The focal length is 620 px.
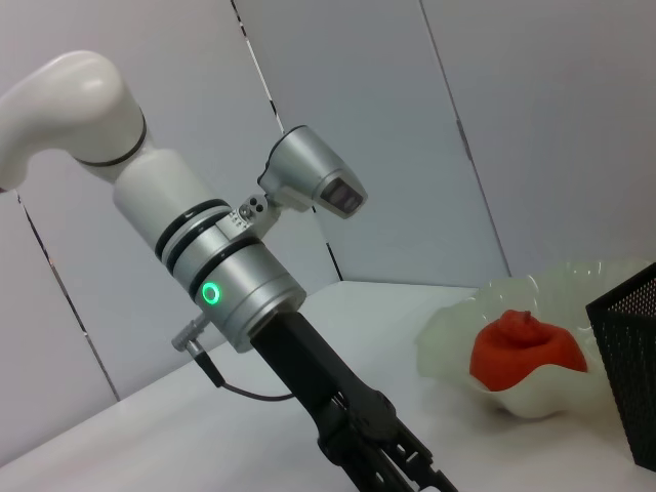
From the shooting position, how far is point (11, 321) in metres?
0.831

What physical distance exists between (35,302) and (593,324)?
0.736m

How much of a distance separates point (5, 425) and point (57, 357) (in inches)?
4.20

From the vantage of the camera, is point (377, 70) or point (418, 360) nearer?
point (418, 360)

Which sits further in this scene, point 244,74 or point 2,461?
point 244,74

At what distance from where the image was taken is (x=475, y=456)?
18.17 inches

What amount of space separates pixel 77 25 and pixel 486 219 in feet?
1.977

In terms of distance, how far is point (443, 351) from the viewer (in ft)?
1.841

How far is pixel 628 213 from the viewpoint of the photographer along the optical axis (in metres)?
0.562

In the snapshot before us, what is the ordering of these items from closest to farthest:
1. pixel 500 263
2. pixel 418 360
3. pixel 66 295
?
pixel 418 360 < pixel 500 263 < pixel 66 295

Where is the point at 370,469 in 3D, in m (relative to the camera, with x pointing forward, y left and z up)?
(0.366, -0.021, -0.130)

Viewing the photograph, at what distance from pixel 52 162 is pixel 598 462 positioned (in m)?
0.748

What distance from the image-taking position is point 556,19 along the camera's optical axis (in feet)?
1.756

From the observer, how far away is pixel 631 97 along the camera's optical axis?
0.512 meters

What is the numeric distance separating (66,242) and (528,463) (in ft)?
2.229

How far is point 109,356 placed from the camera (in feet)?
2.950

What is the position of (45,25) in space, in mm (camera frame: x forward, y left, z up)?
(829, 383, 294)

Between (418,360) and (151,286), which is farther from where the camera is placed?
(151,286)

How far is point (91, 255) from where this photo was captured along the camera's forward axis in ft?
2.878

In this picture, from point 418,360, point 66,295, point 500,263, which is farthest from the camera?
point 66,295

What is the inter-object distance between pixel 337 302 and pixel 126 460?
379 mm

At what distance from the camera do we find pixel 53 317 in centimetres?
86.0

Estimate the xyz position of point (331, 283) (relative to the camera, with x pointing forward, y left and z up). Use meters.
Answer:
(1.065, 0.006, -0.062)
